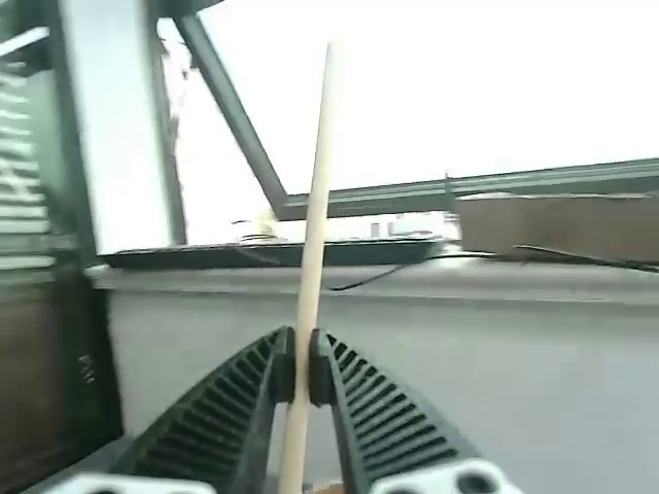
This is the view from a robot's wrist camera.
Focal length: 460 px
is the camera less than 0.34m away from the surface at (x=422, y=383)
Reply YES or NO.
NO
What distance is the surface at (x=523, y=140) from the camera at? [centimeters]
65.3cm
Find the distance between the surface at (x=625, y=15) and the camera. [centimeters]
56.4cm
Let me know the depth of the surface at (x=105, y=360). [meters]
0.694m
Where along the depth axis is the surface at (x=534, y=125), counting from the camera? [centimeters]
64.1cm
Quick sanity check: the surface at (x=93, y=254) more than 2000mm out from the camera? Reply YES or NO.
NO
